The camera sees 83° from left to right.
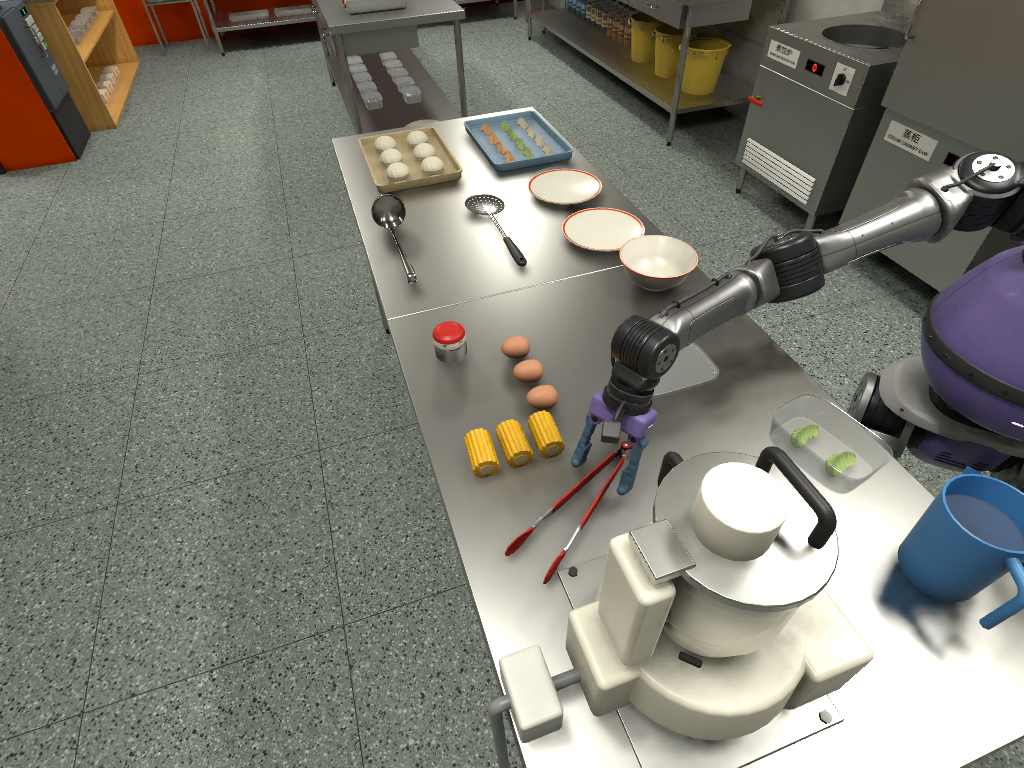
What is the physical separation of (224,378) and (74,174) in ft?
8.028

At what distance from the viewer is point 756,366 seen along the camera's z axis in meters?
1.074

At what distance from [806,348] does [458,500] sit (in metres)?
1.895

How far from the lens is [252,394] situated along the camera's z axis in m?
2.187

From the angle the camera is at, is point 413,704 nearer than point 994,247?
Yes

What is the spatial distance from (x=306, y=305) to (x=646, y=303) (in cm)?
181.8

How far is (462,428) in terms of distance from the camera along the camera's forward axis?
0.988 metres

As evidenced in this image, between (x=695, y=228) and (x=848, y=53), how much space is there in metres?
0.917

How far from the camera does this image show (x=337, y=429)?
2051 mm

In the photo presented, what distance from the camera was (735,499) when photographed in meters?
0.490

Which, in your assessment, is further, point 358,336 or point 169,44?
point 169,44

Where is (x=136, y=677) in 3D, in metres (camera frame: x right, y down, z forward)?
(-0.963, 0.752, 1.479)

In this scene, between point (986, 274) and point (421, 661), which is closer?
point (986, 274)

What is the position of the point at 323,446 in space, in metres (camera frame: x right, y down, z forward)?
(-0.653, 0.216, 1.998)

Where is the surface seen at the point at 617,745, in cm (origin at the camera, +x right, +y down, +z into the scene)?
(11.9, 40.8, 65.1)

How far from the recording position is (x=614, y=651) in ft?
2.023

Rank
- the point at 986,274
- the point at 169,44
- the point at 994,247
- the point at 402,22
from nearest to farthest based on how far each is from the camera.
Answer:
the point at 986,274 → the point at 994,247 → the point at 402,22 → the point at 169,44

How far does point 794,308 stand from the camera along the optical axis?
2.457 m

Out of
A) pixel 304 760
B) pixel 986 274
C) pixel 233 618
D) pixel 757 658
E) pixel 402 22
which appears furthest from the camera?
pixel 402 22

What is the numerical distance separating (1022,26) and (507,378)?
200.6 cm

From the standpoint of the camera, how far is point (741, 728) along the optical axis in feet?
1.966

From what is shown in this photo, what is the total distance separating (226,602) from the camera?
1613 mm

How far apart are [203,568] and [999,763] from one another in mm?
2060
